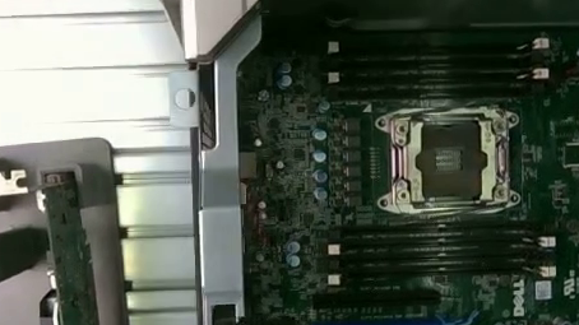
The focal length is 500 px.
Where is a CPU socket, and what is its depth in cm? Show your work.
Position in the image: (448, 153)
Edge pixels: (391, 161), (508, 159)
Size in pixels = sqrt((508 - 391)^2 + (161 - 159)^2) = 117 px
Physical size: about 8.4 cm
Distance from the camera = focal length * physical size / size in pixels = 500 * 8.4 / 117 = 35.9 cm
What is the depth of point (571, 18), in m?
0.338
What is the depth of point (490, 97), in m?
0.354
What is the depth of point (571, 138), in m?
0.358
